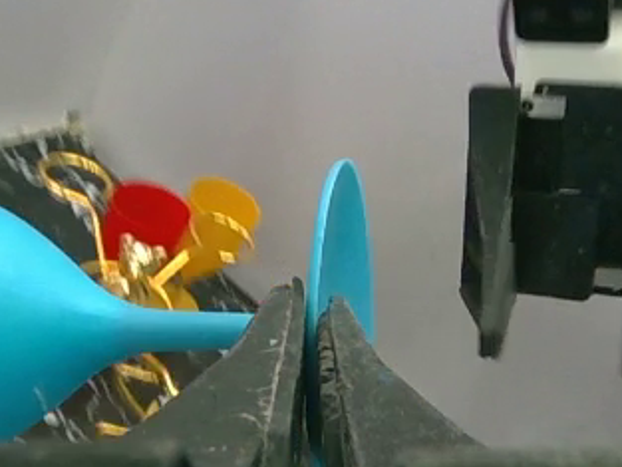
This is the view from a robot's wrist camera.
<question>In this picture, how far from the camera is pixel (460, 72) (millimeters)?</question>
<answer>838 millimeters</answer>
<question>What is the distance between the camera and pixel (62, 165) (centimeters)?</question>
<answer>104 centimeters</answer>
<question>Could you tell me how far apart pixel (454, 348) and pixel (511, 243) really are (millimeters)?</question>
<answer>625 millimeters</answer>
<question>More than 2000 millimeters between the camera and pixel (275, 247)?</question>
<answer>nope</answer>
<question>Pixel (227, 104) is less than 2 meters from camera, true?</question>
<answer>yep</answer>
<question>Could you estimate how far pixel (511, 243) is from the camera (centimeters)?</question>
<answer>33 centimeters</answer>
